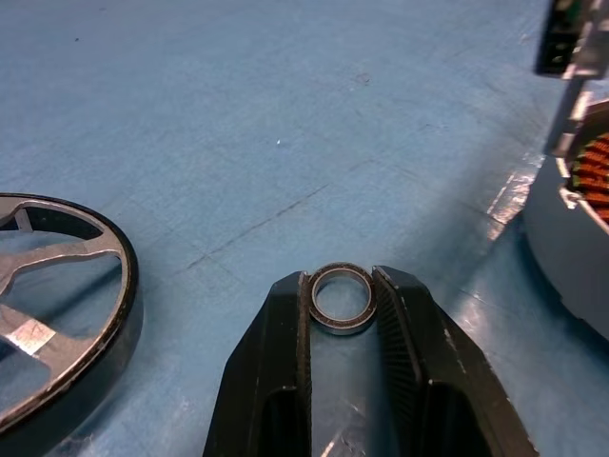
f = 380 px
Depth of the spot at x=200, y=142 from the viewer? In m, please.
0.155 m
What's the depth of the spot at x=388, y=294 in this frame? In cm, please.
8.7 cm
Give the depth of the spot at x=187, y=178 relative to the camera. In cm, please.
14.1 cm
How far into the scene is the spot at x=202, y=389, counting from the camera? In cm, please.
9.1 cm
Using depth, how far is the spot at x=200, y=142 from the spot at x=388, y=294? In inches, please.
4.2 in
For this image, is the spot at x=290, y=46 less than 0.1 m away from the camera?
No
